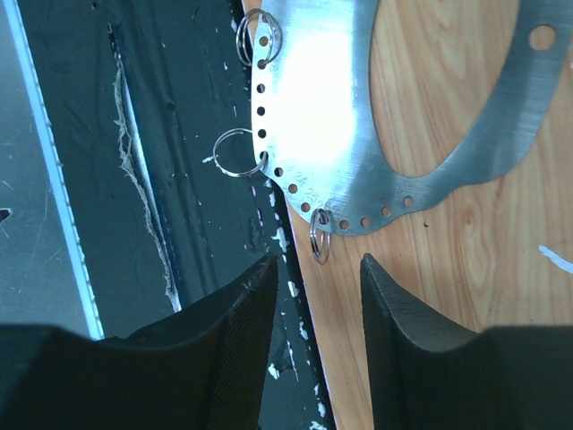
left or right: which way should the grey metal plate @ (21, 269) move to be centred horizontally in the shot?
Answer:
right
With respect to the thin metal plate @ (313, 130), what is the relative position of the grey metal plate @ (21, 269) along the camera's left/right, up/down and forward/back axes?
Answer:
left by 17.3 centimetres, down by 6.7 centimetres and forward by 6.0 centimetres
